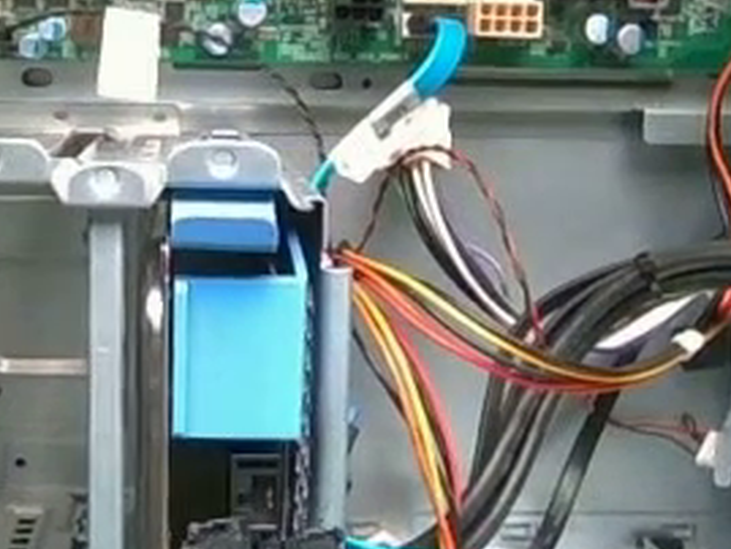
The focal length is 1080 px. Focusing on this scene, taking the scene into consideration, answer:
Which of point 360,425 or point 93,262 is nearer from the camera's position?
point 93,262

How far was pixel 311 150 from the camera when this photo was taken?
0.330m

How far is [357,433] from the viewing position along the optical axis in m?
0.349

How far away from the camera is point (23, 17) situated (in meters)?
0.292

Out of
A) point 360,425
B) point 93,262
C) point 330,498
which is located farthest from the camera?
point 360,425

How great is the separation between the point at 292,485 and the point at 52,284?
16.6cm

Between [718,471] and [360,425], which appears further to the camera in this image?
[360,425]

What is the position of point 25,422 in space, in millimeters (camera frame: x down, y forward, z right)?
(47, 333, -107)

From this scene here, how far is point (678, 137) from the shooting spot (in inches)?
13.36

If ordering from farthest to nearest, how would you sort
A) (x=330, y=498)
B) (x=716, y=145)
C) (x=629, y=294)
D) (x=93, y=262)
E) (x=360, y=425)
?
(x=360, y=425) > (x=716, y=145) > (x=629, y=294) > (x=330, y=498) > (x=93, y=262)

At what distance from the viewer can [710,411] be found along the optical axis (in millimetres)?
372

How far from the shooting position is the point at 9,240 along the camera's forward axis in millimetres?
321

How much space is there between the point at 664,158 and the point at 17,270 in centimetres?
20.3

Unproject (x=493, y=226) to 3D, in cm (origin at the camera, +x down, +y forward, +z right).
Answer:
(-1.5, 34.5, 3.8)

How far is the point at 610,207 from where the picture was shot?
0.350 meters

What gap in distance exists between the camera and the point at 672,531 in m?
0.376

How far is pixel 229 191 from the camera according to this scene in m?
0.171

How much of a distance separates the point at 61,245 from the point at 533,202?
147 mm

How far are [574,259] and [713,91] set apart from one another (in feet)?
0.218

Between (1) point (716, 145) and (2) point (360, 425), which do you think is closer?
(1) point (716, 145)

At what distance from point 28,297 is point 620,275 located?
0.173 meters

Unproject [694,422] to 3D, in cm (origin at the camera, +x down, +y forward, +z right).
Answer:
(4.7, 37.0, 10.3)
